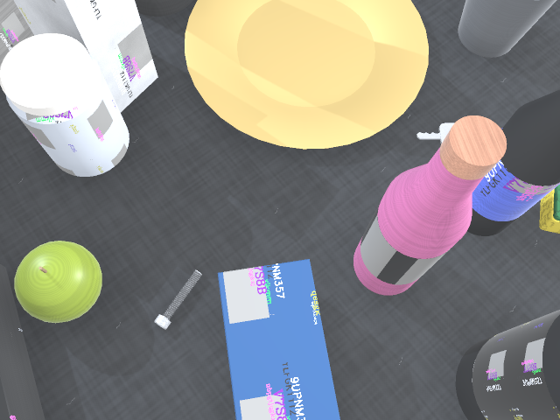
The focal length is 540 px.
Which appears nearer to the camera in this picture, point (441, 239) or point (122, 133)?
point (441, 239)

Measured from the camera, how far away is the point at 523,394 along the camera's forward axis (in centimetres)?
34.0

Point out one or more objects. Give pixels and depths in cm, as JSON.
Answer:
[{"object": "plate", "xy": [307, 66], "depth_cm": 57.0}, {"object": "bottle", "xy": [556, 133], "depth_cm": 36.0}, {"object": "bolt", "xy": [177, 302], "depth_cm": 47.1}]

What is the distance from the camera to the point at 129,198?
0.514m

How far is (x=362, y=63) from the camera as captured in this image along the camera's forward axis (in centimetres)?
57.4

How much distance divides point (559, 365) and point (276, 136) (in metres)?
0.319

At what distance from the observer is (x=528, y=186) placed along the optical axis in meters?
0.407

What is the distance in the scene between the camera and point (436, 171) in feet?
1.009

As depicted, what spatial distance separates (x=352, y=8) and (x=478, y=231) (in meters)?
0.282

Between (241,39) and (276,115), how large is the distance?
0.343 ft

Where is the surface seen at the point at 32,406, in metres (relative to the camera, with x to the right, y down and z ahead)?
(-0.194, 0.154, 0.426)

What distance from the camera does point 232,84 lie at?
1.813 feet

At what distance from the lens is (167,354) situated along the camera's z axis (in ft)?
1.517

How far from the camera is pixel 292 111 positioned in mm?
546

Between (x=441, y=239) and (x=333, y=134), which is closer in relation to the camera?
(x=441, y=239)

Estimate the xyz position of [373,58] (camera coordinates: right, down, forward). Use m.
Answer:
(0.099, -0.161, 0.577)

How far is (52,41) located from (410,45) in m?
0.351
